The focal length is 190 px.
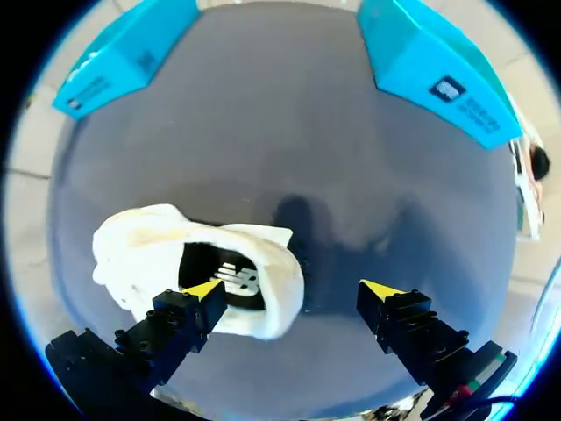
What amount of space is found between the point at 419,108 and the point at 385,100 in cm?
7.8

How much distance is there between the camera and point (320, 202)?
212 millimetres

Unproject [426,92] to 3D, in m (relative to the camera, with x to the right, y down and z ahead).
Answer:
(0.213, -0.196, 0.185)

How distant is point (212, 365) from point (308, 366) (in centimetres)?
15.1

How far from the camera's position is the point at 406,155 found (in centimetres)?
22.1

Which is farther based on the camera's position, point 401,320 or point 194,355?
point 194,355

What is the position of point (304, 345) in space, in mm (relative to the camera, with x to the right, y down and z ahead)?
(16, 177, 208)

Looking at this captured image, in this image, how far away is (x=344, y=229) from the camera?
0.701 feet

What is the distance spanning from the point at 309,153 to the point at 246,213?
103 mm

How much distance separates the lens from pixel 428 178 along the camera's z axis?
22.3cm

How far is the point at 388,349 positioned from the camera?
0.061m

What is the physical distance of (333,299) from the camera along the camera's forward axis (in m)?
0.212

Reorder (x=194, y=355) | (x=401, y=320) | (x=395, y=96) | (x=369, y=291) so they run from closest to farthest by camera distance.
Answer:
(x=401, y=320) < (x=369, y=291) < (x=194, y=355) < (x=395, y=96)

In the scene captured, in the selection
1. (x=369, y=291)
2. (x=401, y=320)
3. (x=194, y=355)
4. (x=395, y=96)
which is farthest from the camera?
(x=395, y=96)

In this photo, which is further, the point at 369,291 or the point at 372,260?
the point at 372,260

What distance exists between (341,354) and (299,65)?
441mm

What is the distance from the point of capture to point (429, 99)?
0.198m

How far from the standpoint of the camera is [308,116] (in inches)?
8.38

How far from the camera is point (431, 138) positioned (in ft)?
0.741

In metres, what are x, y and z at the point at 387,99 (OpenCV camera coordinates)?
(0.151, -0.184, 0.221)

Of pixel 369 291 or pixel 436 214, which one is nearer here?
pixel 369 291

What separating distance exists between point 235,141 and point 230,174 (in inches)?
1.66

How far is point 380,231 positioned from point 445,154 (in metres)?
0.201
